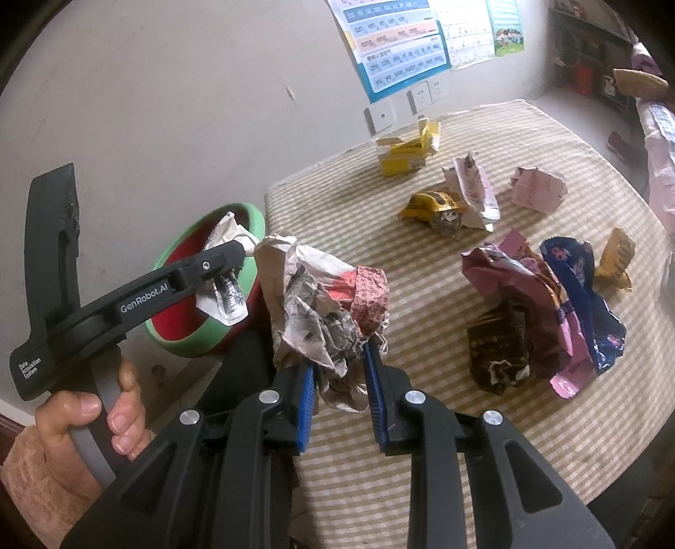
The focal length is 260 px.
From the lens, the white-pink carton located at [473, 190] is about 0.220 m away.
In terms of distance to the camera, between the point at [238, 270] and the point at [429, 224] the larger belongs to the point at [429, 224].
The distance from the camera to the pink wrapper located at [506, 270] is 0.141 m.
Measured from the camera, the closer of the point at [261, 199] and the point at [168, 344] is the point at [168, 344].
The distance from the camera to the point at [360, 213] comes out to 0.302 m.
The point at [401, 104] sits 0.624 m from the camera.
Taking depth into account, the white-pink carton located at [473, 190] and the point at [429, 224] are 0.061 m apart.
